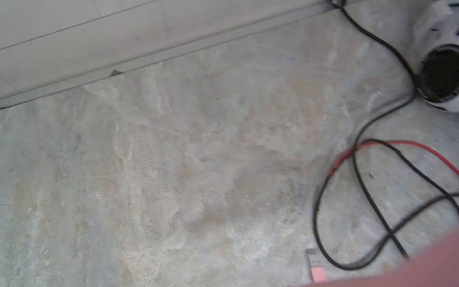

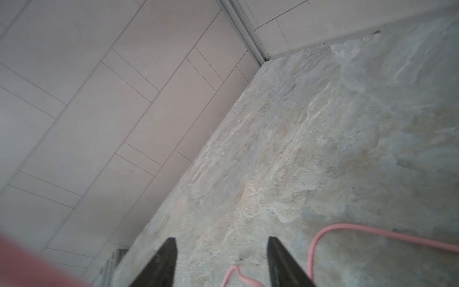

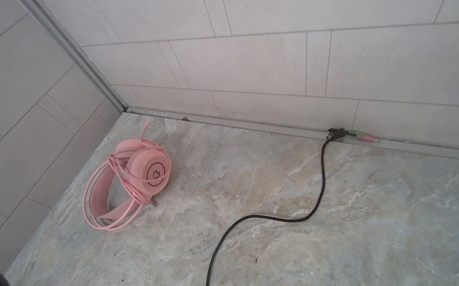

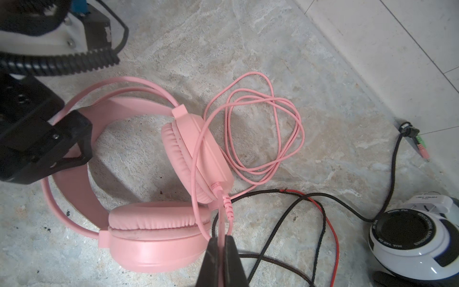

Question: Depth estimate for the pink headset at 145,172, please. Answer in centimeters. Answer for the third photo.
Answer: 45.4 cm

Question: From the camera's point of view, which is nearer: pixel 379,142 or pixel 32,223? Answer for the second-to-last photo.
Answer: Pixel 379,142

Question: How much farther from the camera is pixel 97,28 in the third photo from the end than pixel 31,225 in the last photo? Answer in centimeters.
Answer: 15.4 cm

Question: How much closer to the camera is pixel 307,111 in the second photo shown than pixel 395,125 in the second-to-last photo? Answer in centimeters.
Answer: 16.7 cm

